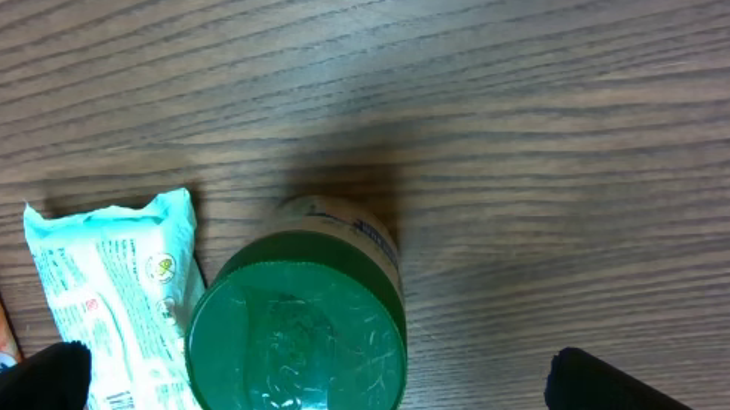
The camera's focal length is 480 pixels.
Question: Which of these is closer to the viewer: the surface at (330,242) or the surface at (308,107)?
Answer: the surface at (330,242)

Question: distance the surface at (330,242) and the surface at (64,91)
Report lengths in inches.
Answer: 5.9 inches

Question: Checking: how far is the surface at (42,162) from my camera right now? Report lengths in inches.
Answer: 8.3 inches

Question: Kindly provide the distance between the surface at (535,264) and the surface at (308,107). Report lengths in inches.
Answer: 4.7 inches

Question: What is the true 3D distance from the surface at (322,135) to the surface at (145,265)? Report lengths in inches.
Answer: 3.6 inches

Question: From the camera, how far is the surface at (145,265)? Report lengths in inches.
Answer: 7.5 inches

